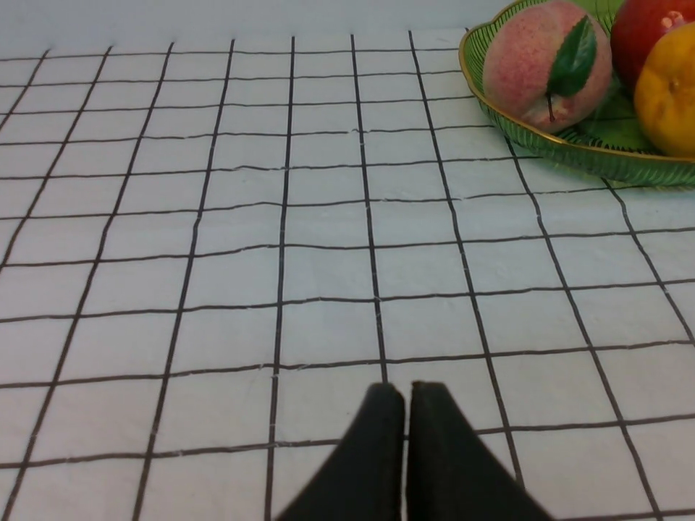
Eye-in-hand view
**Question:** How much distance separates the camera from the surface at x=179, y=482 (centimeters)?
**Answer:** 25 cm

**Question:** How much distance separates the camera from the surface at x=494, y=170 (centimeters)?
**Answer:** 39 cm

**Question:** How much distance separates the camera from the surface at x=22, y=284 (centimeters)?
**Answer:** 34 cm

